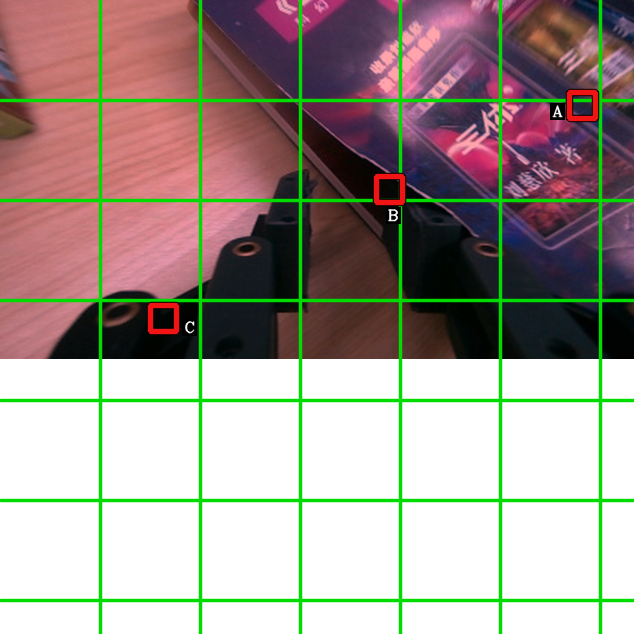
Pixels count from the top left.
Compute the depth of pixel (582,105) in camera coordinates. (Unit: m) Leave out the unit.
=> 0.096
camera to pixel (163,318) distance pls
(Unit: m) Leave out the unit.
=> 0.061
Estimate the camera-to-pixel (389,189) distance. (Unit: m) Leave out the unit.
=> 0.092
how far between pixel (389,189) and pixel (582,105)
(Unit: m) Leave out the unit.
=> 0.064
